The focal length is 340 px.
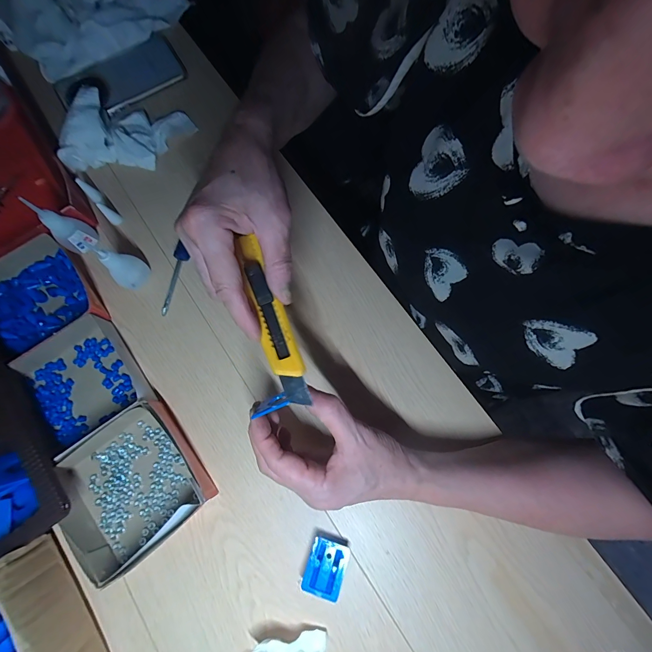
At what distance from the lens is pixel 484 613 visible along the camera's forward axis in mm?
312

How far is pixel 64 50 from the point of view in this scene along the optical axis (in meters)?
0.458

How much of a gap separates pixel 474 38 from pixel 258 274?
0.217m

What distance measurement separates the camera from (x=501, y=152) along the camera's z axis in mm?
221

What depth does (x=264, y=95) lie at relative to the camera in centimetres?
26.7

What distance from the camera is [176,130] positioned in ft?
1.472

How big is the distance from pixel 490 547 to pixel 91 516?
395 mm

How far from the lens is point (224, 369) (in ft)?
1.243

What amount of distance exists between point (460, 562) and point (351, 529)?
0.107m

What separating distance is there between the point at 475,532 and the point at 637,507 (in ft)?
0.432

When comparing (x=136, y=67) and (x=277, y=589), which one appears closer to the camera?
(x=277, y=589)

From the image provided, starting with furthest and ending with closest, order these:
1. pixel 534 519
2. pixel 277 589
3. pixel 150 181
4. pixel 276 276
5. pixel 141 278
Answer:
1. pixel 150 181
2. pixel 141 278
3. pixel 277 589
4. pixel 534 519
5. pixel 276 276

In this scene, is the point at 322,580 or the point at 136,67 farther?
the point at 136,67

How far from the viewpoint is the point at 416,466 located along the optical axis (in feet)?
0.934

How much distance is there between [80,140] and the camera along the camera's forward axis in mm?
400

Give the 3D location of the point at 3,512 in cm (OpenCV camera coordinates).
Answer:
(-30.0, 17.3, 31.2)

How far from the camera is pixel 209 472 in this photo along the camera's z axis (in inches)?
13.51

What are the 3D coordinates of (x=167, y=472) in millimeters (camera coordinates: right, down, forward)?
(-163, 152, 347)

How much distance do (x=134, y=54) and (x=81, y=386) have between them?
0.467m

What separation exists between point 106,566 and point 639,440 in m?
0.466

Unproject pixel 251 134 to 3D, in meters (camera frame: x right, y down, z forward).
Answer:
(-0.053, -0.137, 0.242)

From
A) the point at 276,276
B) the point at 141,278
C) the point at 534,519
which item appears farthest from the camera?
the point at 141,278

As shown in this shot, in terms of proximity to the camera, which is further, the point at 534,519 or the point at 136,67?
the point at 136,67
